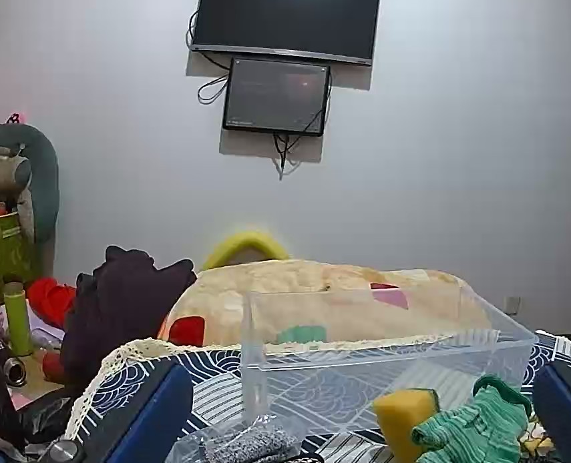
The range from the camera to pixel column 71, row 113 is 5 ft.
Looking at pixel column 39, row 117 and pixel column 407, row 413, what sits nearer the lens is pixel column 407, row 413.
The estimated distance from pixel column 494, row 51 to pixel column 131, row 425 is 6 ft.
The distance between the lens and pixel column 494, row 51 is 5 ft.
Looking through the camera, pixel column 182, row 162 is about 5 ft away.
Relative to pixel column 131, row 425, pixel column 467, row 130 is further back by 5 ft.
